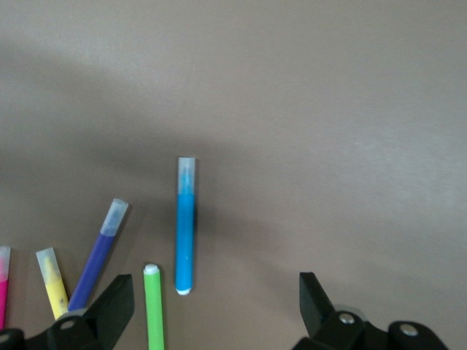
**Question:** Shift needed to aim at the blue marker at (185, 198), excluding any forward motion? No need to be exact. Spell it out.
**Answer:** Three centimetres to the left and three centimetres up.

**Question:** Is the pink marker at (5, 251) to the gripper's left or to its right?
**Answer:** Left.

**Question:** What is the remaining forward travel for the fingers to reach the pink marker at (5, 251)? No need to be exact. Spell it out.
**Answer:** Thirteen centimetres.

